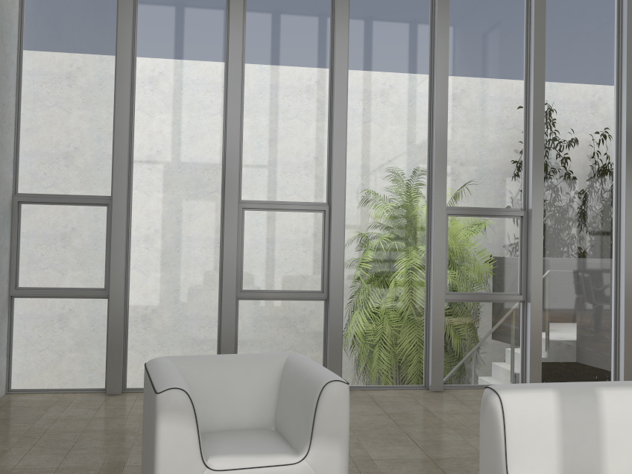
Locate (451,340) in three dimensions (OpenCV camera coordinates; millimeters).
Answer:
(1213, 925, 5956)

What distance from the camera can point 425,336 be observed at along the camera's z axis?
5916 mm

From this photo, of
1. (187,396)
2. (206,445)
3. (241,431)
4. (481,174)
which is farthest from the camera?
(481,174)

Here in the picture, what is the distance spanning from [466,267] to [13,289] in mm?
3869

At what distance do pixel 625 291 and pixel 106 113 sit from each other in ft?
16.0

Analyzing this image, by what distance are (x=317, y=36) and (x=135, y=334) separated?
9.85ft

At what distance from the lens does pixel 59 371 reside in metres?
5.45

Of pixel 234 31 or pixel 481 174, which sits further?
pixel 481 174

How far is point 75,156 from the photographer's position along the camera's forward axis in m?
5.48

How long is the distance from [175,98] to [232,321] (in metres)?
1.95

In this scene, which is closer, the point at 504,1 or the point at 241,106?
the point at 241,106

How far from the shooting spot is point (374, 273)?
5856 mm

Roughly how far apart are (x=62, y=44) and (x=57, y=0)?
0.37m

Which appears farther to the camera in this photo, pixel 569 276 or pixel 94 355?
pixel 569 276

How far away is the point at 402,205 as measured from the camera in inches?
232

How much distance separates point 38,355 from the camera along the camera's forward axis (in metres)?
5.43

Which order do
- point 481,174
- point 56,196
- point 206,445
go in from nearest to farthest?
point 206,445
point 56,196
point 481,174

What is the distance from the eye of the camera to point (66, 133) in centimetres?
547

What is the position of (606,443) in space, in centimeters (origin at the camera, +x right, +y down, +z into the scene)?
(115, 82, 265)

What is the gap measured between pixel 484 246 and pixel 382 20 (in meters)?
2.23

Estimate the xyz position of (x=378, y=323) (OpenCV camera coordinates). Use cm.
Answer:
(55, 77, 586)

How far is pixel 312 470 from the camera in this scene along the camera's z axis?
278cm

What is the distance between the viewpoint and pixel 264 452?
9.28ft
